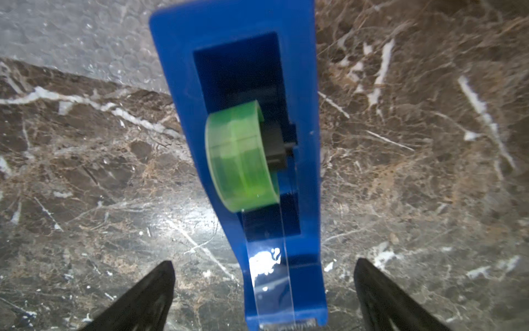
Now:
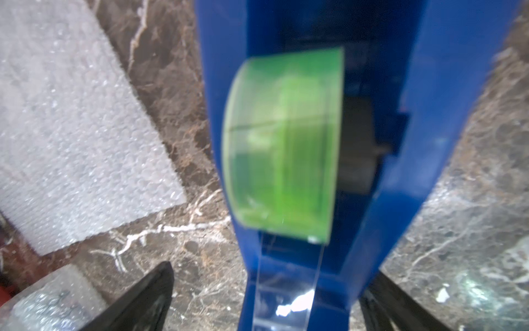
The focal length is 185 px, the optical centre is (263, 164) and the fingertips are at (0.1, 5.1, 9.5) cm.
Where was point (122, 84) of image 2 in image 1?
out of view
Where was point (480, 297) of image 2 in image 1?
[346, 272]
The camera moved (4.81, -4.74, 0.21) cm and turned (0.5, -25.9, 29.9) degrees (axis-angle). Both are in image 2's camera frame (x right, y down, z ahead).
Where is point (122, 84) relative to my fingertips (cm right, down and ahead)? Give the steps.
Same point in image 1: out of view, so can't triangulate
Depth by eye ≈ 13.0 cm
Right of the camera ≈ -9.9 cm
Down from the camera ≈ -5.2 cm
Offset = (right, down, depth) - fingertips = (-9.9, -5.2, 13.0) - (0.1, 5.1, 9.5) = (-10.0, -10.3, 3.5) cm
Would closing now pinch that exact spot? no
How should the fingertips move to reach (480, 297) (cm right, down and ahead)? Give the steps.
Same point in image 1: (346, 272)
Lens distortion: small, but non-square pixels can throw off triangulation
Depth by eye ≈ 10.9 cm
Right of the camera ≈ 12.8 cm
Down from the camera ≈ 7.3 cm
Offset = (right, down, depth) - fingertips = (12.8, 7.3, 10.9) - (0.1, 5.1, 9.5) = (12.7, 2.2, 1.4) cm
Would closing now pinch that exact spot? no
